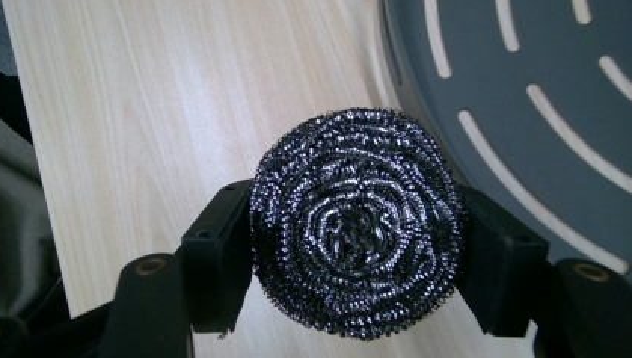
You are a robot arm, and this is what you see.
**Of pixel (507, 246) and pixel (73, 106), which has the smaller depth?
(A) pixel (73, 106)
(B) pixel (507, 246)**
B

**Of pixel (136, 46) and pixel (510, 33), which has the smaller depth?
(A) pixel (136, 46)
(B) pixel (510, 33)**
B

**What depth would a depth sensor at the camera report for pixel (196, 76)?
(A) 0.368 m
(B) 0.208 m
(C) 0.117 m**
B

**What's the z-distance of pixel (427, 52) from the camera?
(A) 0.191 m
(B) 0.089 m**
A

